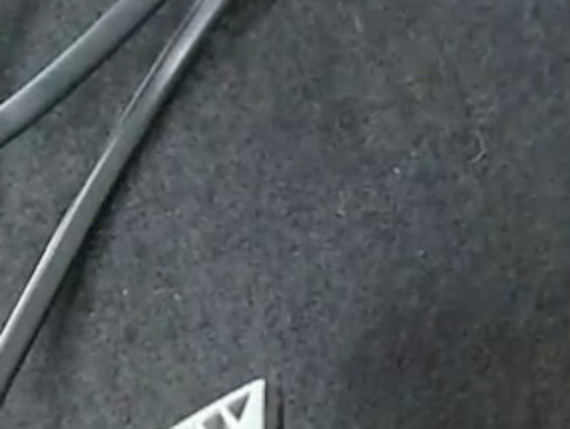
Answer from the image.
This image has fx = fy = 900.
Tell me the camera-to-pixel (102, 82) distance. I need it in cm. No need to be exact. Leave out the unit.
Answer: 17
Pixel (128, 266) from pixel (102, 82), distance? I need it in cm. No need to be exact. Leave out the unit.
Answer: 3
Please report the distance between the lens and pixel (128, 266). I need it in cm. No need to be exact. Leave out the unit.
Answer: 16
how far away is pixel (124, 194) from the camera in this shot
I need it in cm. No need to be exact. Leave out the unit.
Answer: 16
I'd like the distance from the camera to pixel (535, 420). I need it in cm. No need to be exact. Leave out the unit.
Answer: 13
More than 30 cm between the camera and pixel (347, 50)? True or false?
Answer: false
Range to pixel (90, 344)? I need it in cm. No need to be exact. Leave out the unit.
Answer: 16
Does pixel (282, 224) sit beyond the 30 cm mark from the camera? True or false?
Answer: false
